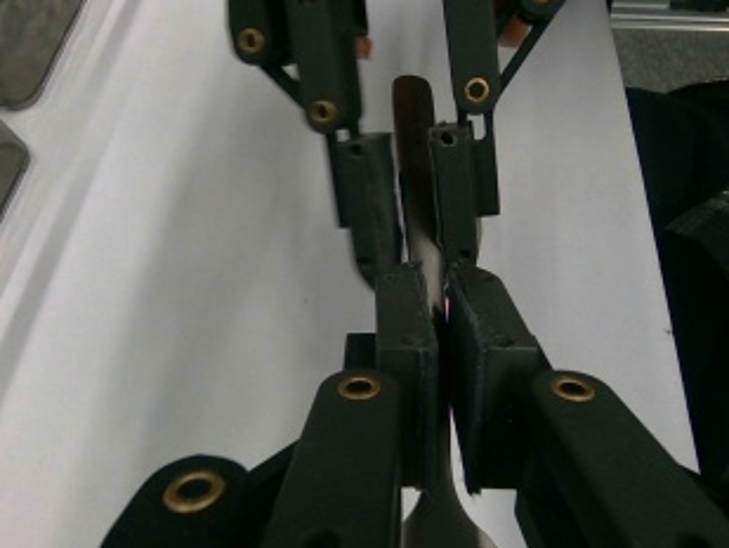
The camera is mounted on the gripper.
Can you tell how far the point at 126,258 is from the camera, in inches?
8.1 inches.
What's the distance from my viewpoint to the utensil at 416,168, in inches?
About 5.0 inches.
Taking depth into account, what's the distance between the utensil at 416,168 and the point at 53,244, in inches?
I get 6.4 inches.
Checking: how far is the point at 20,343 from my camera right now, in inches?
Around 7.6 inches.
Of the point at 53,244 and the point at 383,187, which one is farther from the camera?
The point at 53,244 is farther.
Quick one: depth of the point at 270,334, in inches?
I'd say 7.4 inches.
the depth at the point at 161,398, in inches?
The point at 161,398 sits about 7.1 inches away.
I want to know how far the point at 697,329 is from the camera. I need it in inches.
Around 10.1 inches.
